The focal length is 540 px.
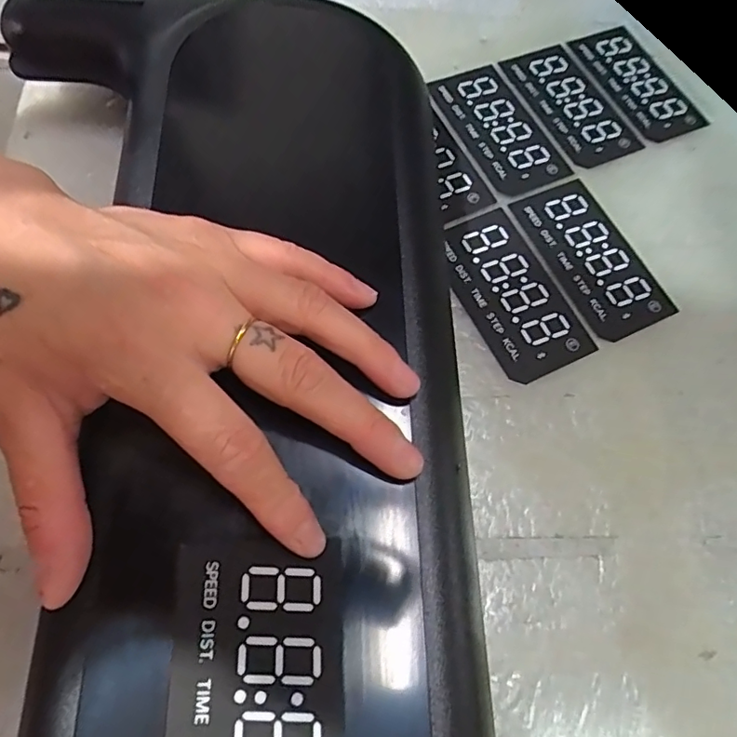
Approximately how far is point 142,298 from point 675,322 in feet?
0.830

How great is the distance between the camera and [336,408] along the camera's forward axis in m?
0.166

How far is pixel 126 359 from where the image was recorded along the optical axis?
14.8 cm

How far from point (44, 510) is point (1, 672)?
0.084 m

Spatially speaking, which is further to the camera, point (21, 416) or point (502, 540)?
point (502, 540)

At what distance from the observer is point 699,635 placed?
0.714ft

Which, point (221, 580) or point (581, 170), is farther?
point (581, 170)

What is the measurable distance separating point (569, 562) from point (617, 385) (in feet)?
0.288

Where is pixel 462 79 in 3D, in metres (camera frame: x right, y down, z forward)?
(0.058, -0.176, 0.329)

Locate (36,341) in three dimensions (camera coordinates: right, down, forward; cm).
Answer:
(-9.4, -0.8, 15.2)

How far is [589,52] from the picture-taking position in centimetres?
36.0

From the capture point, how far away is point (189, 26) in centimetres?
26.1

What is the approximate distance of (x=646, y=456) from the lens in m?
0.248

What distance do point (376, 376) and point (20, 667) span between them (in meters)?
0.163

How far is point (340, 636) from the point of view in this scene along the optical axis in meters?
0.160

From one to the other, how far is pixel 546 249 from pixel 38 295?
23.3 centimetres

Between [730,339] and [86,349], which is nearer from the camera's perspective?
[86,349]

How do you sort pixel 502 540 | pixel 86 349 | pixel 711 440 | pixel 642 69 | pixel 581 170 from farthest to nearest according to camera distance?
1. pixel 642 69
2. pixel 581 170
3. pixel 711 440
4. pixel 502 540
5. pixel 86 349

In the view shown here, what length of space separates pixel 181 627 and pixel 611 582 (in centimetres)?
16.9

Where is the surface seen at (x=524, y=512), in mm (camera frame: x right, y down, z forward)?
(67, 62, 231)

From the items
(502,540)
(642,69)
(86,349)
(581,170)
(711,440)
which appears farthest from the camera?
(642,69)

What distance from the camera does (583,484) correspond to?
23.8cm

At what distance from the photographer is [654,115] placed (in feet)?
1.114
